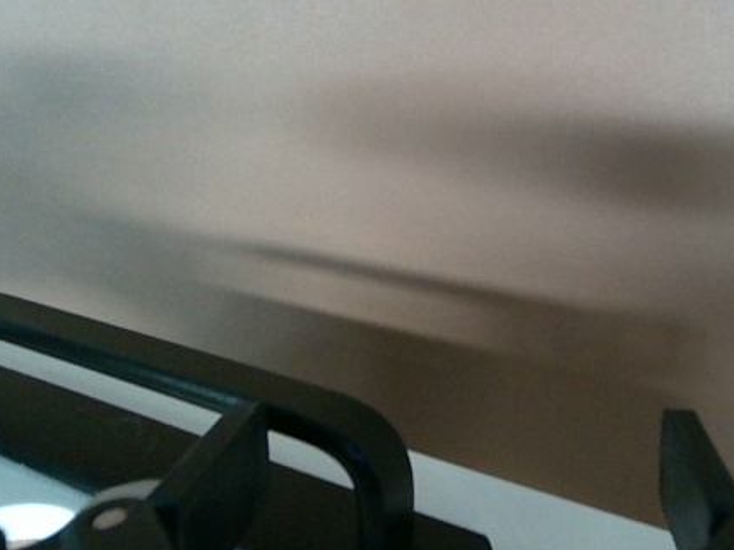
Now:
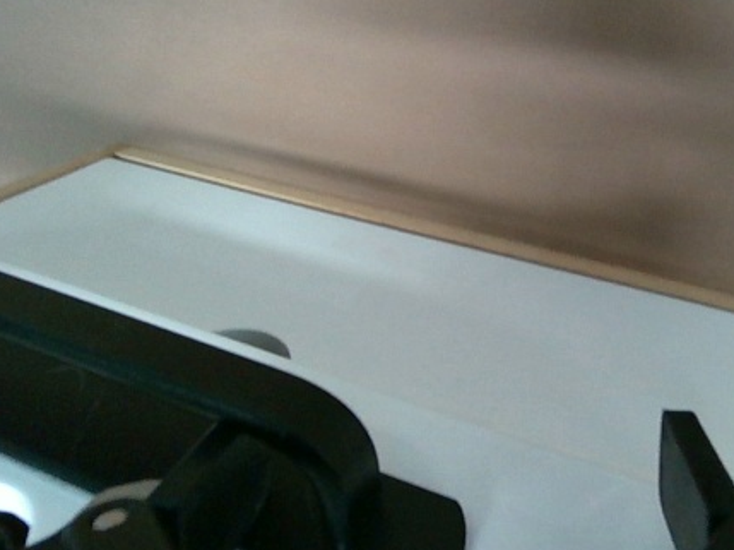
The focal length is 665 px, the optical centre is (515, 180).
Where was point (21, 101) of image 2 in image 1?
hidden
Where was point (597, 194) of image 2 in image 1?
[602, 470]
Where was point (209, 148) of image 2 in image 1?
hidden
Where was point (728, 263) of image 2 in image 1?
hidden
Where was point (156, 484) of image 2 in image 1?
on the gripper
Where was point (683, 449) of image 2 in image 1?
on the gripper
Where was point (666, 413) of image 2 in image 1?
on the gripper
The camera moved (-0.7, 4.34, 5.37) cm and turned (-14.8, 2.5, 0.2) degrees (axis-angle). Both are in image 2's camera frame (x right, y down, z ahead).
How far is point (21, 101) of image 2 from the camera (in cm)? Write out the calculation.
Match in image 1: hidden, so can't triangulate
Depth ≈ 36.0 cm
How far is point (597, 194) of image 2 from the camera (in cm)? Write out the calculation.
Match in image 1: (602, 470)
Lens distortion: small
With the camera's turn undone = (602, 470) rotated by (14.8, -2.5, -0.2) degrees = (568, 281)
Shift in y = 281 - 194 = 87 px
Pixels from centre = 281 - 180 = 101 px
Depth = (focal length × move down - pixels from centre × move ahead) / shift = (665 × 4.34 - 101 × 5.37) / 87 = (2886.1 - 542.37) / 87 = 2343.73 / 87 = 26.9 cm
